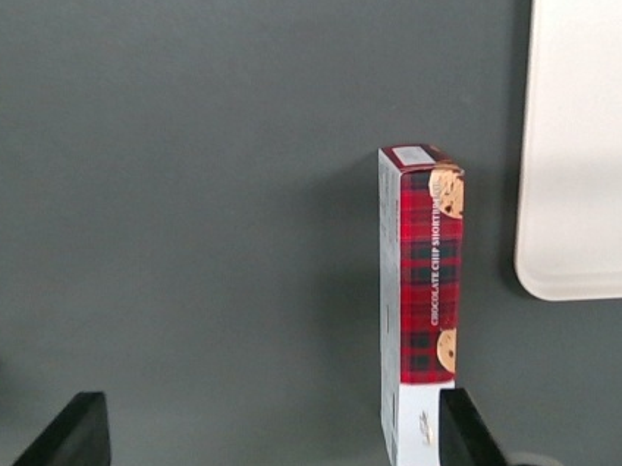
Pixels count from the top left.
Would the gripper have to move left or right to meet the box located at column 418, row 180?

Right.

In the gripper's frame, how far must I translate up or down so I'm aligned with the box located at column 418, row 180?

Up: 4.0cm.

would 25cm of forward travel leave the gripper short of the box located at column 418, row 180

No.

